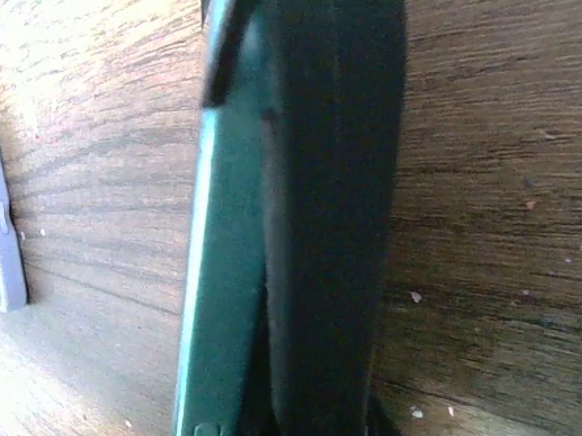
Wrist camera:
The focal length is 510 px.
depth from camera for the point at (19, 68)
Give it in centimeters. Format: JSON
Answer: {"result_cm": 23.6}
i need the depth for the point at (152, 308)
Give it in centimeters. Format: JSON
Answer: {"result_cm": 19.0}
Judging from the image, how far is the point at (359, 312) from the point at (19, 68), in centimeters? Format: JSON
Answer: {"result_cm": 23.8}
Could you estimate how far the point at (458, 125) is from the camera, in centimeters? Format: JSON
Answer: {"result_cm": 8.9}
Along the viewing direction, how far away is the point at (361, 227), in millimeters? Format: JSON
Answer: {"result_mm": 45}
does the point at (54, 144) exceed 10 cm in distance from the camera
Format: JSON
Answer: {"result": true}
